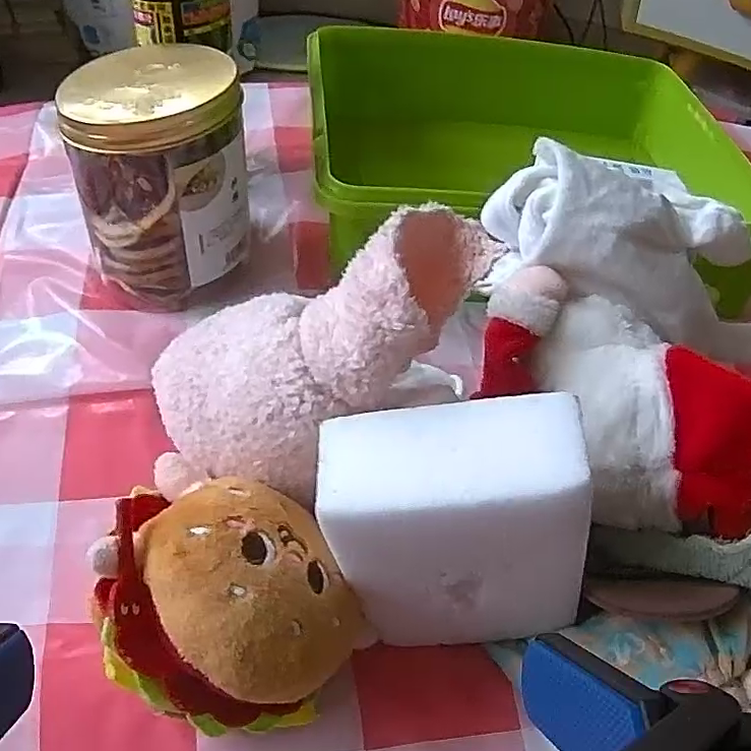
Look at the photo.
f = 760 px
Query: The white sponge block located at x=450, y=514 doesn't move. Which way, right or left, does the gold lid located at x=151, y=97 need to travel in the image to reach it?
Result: right
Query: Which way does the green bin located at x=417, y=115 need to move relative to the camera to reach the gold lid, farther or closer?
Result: closer
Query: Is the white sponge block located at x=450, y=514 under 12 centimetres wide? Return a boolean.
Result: true
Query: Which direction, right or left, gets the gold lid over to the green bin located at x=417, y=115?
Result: right
